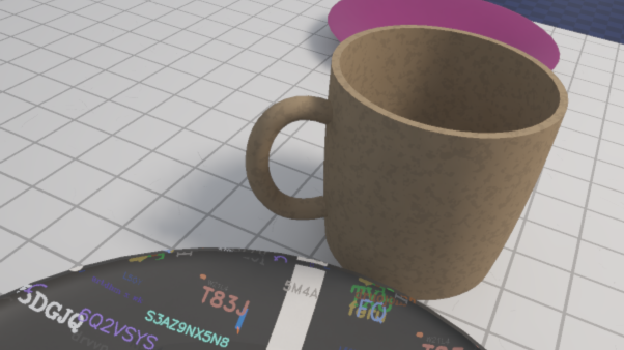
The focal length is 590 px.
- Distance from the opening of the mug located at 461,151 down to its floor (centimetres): 8.4 cm
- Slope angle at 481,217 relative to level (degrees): 87°
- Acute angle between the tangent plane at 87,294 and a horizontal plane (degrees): 25°
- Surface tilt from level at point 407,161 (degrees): 89°
